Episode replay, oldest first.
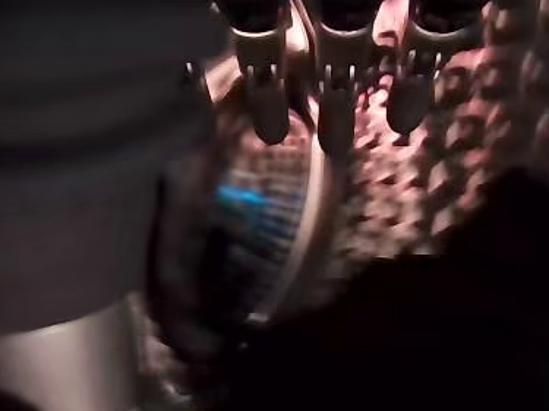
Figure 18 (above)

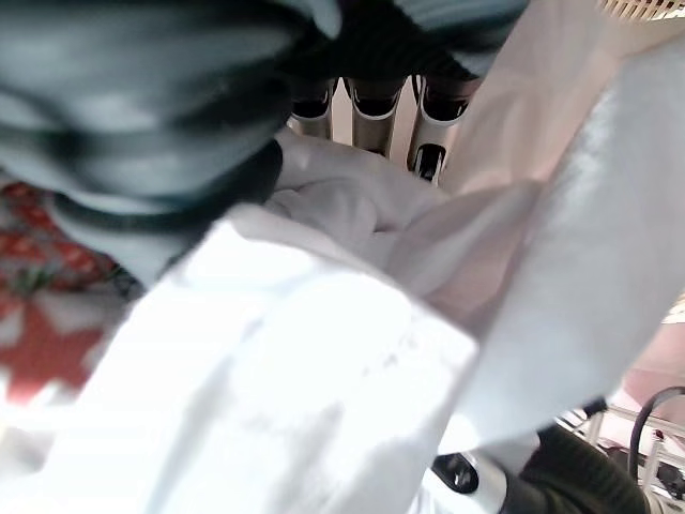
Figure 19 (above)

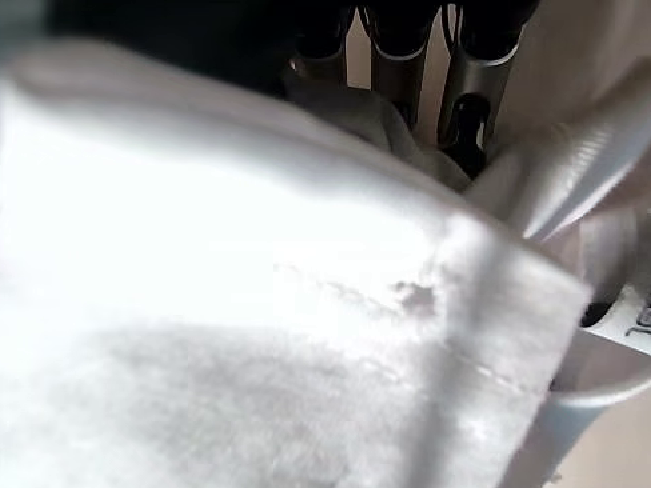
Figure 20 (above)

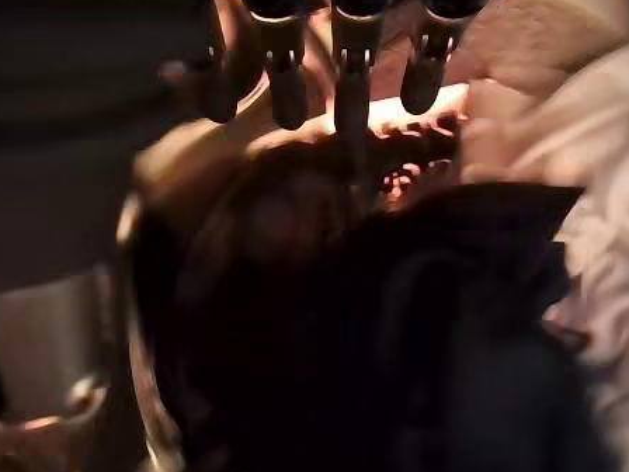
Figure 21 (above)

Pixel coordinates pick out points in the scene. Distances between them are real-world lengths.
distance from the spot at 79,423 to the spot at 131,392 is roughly 20 mm
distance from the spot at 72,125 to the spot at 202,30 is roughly 22 mm
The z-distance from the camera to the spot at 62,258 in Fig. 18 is 65 mm.
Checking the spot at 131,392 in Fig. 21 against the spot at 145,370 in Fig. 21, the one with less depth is the spot at 131,392 in Fig. 21.
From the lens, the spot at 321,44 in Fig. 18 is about 133 mm away.
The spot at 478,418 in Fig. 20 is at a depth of 68 mm.
